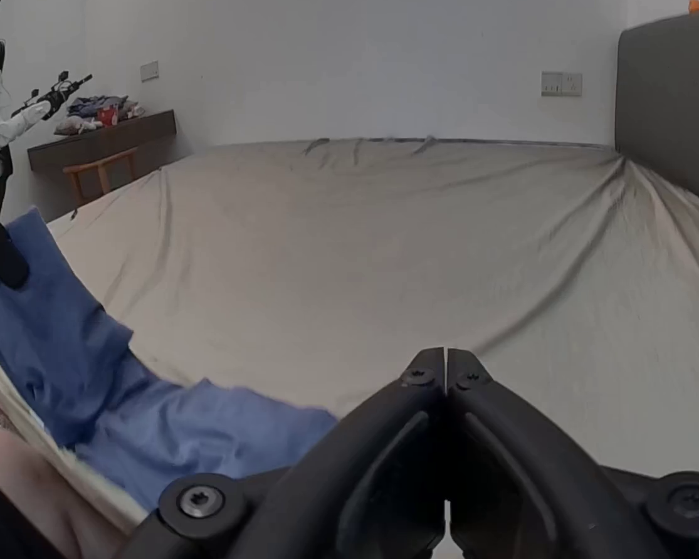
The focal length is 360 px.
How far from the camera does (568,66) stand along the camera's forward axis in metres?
1.012

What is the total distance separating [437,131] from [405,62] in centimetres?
31.9

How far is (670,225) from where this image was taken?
0.492 m

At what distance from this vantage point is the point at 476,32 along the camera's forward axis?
1077 millimetres

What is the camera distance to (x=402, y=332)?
1.407 feet

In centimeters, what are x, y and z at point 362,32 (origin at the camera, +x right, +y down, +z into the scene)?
(0.0, -99.5, 122.7)

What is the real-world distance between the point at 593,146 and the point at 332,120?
1.132 m

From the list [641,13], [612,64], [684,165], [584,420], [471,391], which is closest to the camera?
[471,391]

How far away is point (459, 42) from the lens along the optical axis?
3.675 feet

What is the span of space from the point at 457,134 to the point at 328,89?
1.966 ft

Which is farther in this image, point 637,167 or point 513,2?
point 513,2

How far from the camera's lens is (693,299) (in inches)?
12.98

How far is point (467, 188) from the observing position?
0.819 meters

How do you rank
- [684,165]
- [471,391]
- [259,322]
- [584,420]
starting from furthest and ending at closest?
1. [684,165]
2. [259,322]
3. [584,420]
4. [471,391]

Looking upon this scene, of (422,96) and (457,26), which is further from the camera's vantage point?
(422,96)

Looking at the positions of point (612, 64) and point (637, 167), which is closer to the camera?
point (637, 167)

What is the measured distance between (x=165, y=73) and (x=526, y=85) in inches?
74.31

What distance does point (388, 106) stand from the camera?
4.459 ft

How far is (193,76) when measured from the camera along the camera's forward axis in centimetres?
159.6

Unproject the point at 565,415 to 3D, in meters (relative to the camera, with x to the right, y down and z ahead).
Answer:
(0.188, 0.138, 0.279)

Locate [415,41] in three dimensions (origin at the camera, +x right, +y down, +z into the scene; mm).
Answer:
(223, -936, 1177)

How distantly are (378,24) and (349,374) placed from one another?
4.525ft

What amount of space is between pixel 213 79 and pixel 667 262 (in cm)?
194.7
